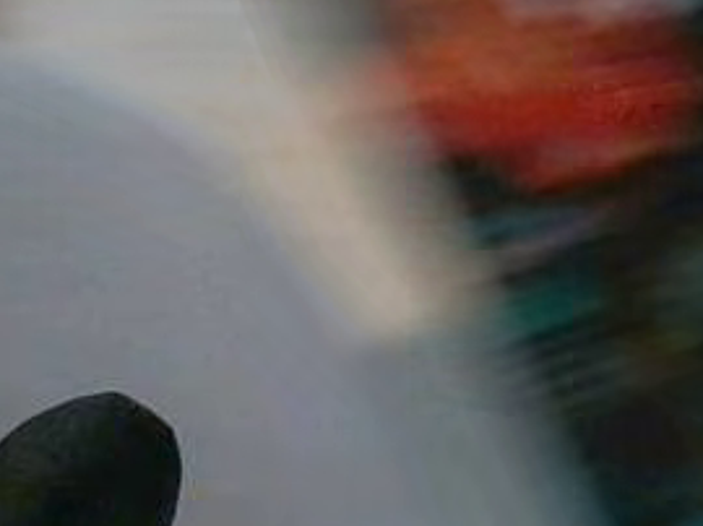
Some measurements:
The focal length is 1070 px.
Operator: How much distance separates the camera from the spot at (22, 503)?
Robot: 7.6 cm
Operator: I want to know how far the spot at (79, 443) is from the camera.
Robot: 8.7 cm
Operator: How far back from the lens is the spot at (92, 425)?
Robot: 9.2 cm
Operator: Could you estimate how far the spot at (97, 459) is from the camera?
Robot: 8.7 cm
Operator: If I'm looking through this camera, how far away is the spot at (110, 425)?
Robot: 9.4 cm
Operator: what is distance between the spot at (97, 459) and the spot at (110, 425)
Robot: 0.7 cm
